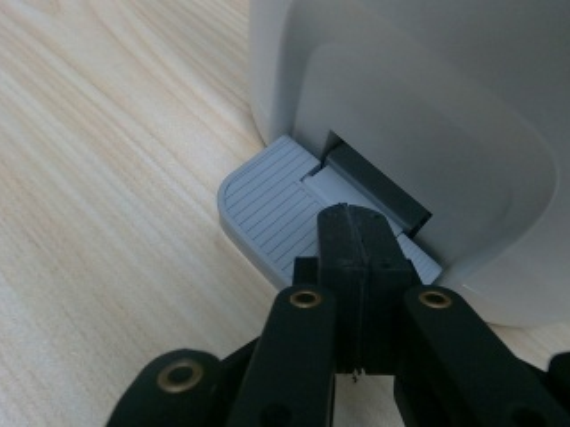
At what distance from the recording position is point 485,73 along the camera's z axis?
0.252 ft

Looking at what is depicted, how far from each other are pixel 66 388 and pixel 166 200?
0.194 ft

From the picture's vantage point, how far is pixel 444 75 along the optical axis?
8.4cm

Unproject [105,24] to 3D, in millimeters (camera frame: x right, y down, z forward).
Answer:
(-80, -85, 178)

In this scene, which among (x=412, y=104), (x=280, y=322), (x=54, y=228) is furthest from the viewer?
(x=54, y=228)

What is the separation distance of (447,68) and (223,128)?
94mm

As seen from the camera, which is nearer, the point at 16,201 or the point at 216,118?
the point at 16,201

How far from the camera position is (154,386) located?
0.177 feet

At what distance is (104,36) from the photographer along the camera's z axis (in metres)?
0.173

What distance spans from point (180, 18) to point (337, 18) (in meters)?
0.126

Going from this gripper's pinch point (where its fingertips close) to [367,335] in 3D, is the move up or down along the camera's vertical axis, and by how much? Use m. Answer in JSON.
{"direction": "down", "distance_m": 0.017}

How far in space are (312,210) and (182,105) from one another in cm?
8.1

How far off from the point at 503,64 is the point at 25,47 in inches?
6.74

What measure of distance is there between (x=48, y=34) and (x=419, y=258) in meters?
0.171

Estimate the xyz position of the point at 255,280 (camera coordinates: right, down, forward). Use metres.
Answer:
(-0.009, 0.020, 0.119)

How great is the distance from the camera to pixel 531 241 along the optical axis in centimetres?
9.2

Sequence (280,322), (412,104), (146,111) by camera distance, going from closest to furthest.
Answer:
(280,322)
(412,104)
(146,111)

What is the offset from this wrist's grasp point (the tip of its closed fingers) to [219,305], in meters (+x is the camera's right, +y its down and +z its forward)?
(-0.035, 0.020, 0.001)

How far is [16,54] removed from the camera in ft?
0.508

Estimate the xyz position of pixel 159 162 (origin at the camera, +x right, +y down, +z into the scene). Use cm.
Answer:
(-4.3, -1.8, 13.8)

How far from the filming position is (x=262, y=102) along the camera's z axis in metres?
0.139

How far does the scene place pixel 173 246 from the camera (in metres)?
0.121

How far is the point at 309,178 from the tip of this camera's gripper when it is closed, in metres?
0.020

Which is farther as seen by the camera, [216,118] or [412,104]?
[216,118]

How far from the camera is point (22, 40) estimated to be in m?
0.160

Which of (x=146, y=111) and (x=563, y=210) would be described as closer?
(x=563, y=210)

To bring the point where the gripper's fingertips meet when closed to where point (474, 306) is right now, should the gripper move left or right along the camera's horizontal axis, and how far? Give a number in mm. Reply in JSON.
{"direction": "right", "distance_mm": 39}
